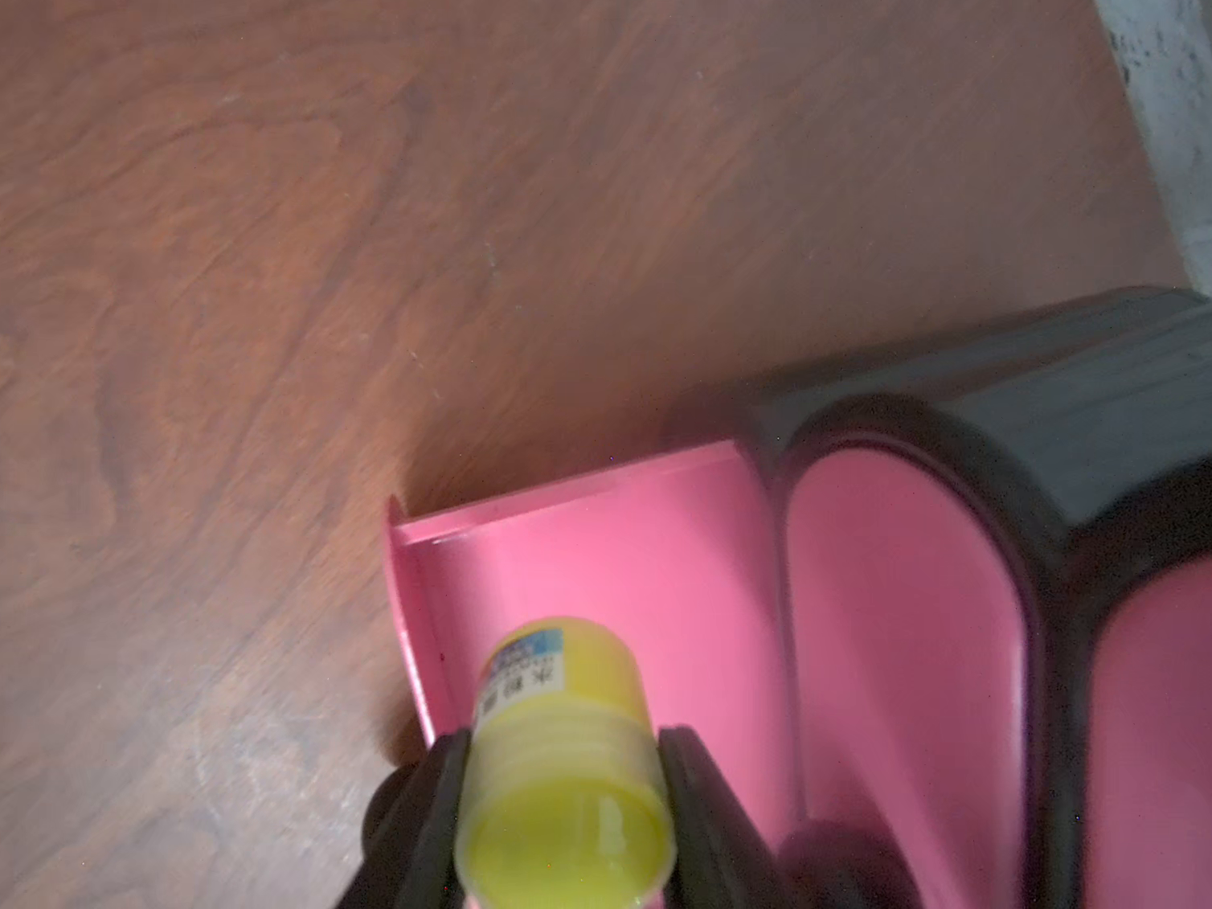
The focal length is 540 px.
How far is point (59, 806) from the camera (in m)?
0.151
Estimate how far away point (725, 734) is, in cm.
20.9
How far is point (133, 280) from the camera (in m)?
0.141
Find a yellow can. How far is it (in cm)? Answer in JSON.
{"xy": [566, 837], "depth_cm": 6.8}
